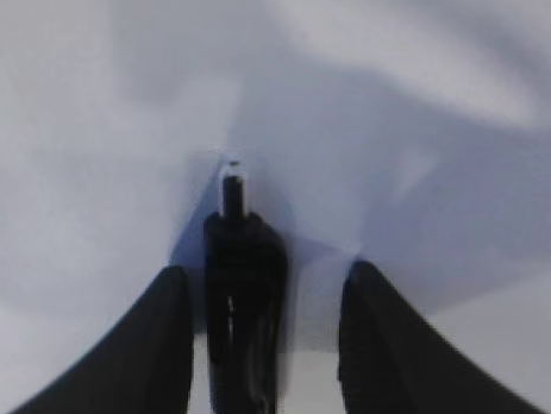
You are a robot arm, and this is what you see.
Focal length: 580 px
- depth to pixel (89,233): 11.8 centimeters.
- estimated 3D distance, pixel (536,336) to pixel (418,32): 6.7 centimeters.
- distance camera to pixel (380,154): 10.6 centimeters.
